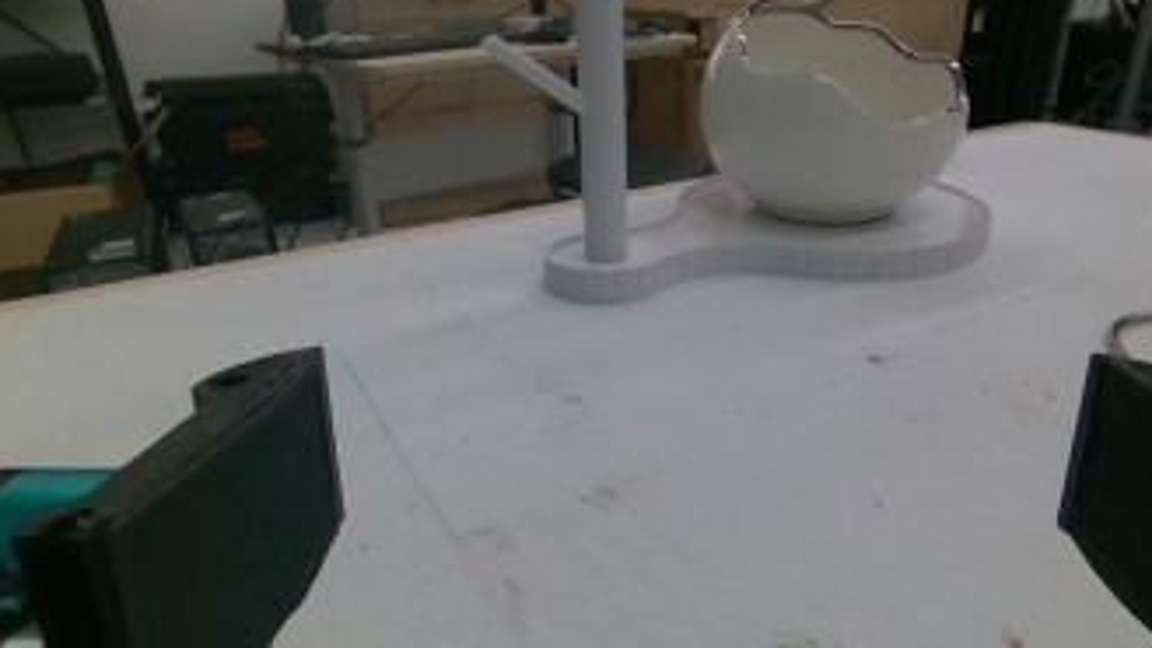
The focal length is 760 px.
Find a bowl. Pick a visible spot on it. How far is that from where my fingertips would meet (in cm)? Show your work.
Where the fingertips would meet: pixel (692, 383), depth ≈ 11.2 cm
Bowl: pixel (831, 106), depth ≈ 34.5 cm
Forward = object depth − fingertip depth = 34.5 − 11.2 = 23.3 cm
Right of the fingertips ≈ 8.6 cm
Down from the fingertips ≈ -11.2 cm
Straight-line distance = √(forward² + right² + down²) = √(23.3² + 8.6² + (-11.2)²) = 27.2 cm
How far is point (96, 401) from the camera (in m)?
0.26
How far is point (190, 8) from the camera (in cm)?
225.6
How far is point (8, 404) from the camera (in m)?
0.26
